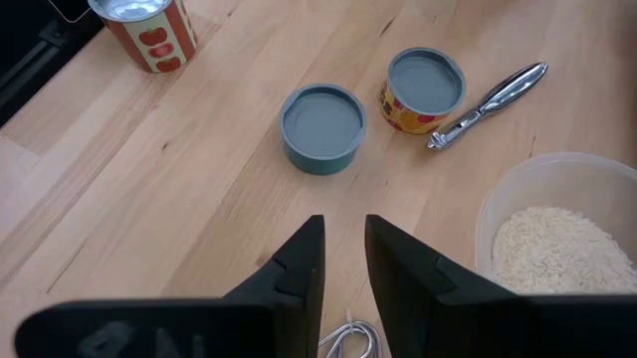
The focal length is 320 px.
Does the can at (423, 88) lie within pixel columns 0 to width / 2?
No.
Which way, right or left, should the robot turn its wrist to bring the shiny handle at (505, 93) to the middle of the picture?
Right.
